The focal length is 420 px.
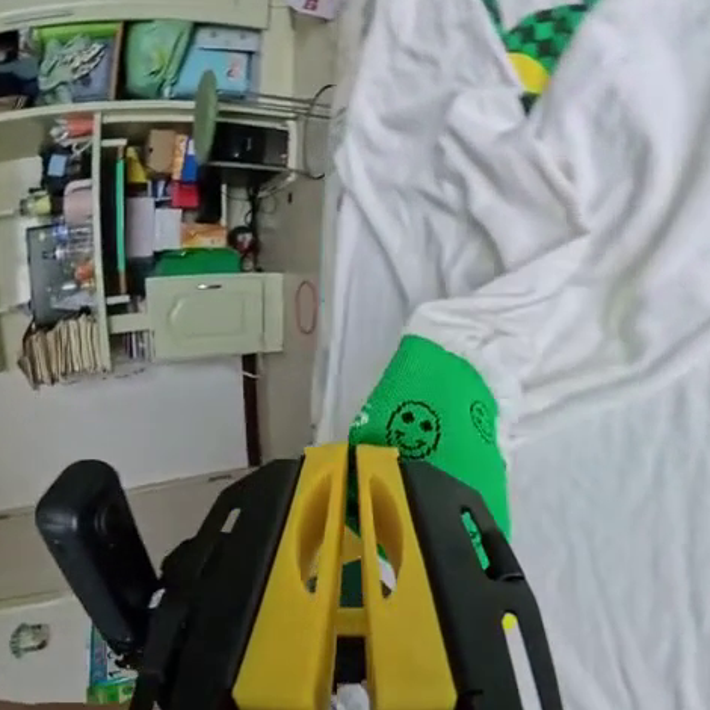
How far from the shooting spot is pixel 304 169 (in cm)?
181.9

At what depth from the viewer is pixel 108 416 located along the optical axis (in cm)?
233.8

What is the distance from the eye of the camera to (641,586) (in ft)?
0.57

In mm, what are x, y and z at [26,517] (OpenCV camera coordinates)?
(-2179, 935, 2153)

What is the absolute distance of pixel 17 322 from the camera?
1980 millimetres

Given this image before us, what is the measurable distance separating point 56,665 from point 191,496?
4.461ft

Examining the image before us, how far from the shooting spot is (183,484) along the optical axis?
260.1cm

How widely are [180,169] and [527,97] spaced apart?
1.97 meters

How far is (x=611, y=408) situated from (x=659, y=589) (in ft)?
0.33

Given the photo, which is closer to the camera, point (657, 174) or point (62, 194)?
point (657, 174)

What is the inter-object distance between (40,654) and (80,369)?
134.1 cm

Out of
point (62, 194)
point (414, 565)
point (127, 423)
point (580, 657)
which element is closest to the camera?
point (414, 565)

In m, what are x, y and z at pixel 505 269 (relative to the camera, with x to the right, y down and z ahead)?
(0.094, -0.056, 0.262)

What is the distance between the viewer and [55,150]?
65.68 inches

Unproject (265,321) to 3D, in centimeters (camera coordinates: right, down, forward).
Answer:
(-44.9, -17.9, 213.7)

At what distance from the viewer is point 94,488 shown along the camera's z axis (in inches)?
5.85

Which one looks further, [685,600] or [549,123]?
[549,123]

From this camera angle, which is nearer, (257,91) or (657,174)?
(657,174)

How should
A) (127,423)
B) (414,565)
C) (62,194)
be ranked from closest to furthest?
1. (414,565)
2. (62,194)
3. (127,423)

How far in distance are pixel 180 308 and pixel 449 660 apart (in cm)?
209.0

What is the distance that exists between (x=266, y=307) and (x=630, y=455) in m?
2.04

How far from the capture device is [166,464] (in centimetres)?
257.3

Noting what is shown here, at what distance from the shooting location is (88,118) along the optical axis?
5.059 ft
